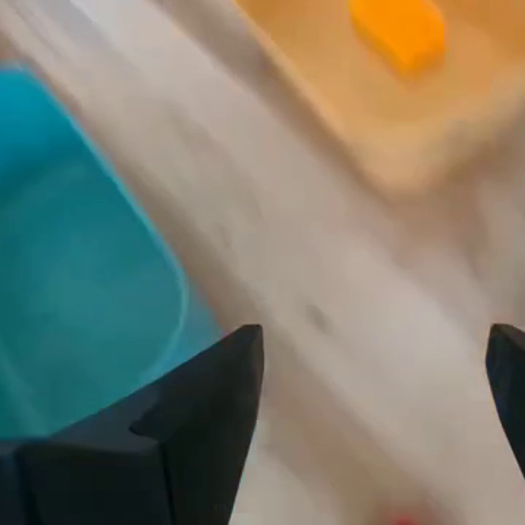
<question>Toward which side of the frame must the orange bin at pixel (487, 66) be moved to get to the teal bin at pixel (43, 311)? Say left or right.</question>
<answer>left</answer>
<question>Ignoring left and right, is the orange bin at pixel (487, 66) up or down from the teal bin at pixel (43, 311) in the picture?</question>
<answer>up</answer>
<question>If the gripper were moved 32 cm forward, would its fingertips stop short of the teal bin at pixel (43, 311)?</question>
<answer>no</answer>
